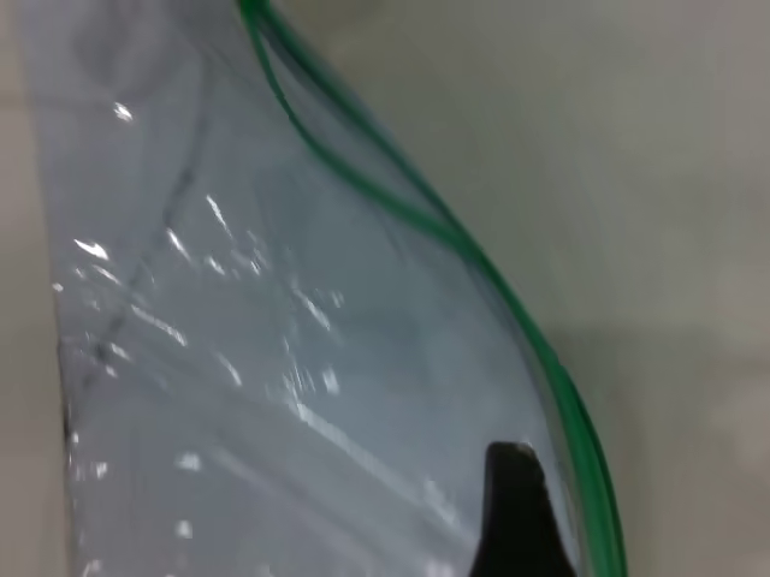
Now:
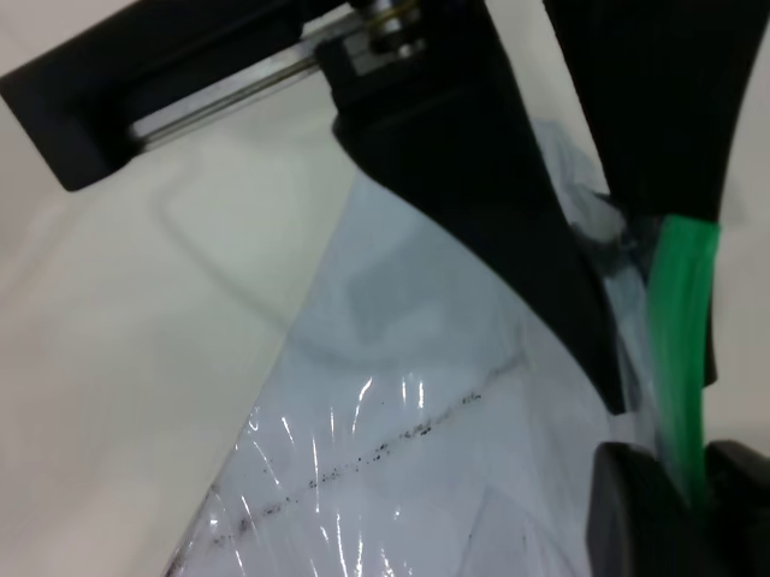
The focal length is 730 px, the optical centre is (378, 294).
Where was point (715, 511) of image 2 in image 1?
on the gripper
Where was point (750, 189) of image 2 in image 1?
[504, 50]
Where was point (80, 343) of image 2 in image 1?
out of view
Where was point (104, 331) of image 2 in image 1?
out of view
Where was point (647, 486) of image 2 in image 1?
on the gripper
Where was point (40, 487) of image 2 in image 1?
out of view
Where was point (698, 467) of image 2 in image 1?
on the gripper
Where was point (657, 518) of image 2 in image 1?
on the gripper
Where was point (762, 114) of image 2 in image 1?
out of view
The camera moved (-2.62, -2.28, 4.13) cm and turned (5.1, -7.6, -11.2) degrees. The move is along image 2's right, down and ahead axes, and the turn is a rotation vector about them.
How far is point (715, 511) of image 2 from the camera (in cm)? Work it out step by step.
Match in image 1: it moves with the camera, so can't triangulate
Estimated depth ~ 11.7 cm
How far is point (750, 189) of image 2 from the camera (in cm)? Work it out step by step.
Match in image 1: (504, 50)
Lens distortion: small
With the camera's turn undone = (504, 50) rotated by (-5.1, 7.6, 11.2) degrees = (642, 151)
Parallax in x = 642 - 750 = -108 px
Pixels from centre = 642 - 378 = 264 px
Depth = (focal length * move right - pixels from centre * move ahead) / parallax = (730 * (-2.62) - 264 * 4.13) / (-108) = (-1912.6 - 1090.32) / (-108) = -3002.92 / (-108) = 27.8 cm
